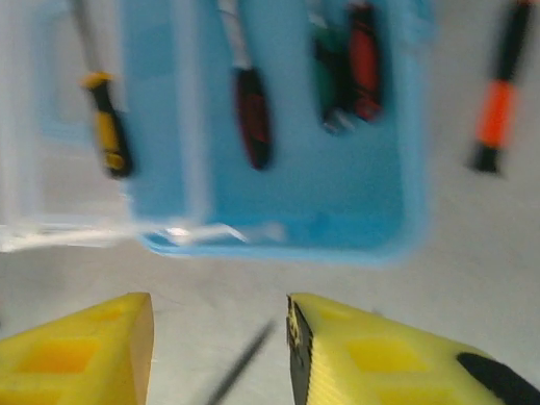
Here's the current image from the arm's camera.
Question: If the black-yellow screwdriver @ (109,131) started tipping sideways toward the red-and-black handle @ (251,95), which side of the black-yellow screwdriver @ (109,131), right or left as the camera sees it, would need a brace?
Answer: Right

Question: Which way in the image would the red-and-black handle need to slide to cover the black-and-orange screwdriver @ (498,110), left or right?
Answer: Right

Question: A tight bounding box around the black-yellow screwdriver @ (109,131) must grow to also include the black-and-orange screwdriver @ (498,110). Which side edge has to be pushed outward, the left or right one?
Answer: Right

